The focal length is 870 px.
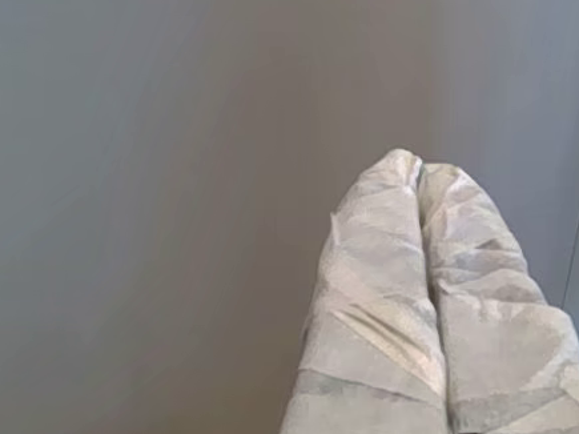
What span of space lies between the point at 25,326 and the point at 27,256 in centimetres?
3.8

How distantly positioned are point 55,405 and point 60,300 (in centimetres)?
6.7

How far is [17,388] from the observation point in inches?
15.75

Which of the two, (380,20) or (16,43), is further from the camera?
(380,20)

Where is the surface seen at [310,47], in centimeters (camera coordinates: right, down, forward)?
(0.9, -7.4, 38.5)

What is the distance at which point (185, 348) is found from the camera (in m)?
0.45

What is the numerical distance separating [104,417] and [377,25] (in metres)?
0.24

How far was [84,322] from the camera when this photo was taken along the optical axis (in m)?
0.40

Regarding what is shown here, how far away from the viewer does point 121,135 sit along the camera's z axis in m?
0.35

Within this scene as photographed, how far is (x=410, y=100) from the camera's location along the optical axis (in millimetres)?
446

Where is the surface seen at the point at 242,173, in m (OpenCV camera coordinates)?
(-0.021, -0.020, 0.405)

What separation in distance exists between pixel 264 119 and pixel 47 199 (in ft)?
0.33

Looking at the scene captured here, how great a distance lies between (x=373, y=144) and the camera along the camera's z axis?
0.45 metres

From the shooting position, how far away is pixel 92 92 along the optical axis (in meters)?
0.33

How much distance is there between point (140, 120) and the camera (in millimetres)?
354

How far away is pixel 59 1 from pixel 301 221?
0.18 meters

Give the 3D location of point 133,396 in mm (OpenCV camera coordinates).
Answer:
(-80, 92, 452)

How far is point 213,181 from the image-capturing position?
0.40 meters

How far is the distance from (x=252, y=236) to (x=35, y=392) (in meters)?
0.12

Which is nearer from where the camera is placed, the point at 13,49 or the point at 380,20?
the point at 13,49
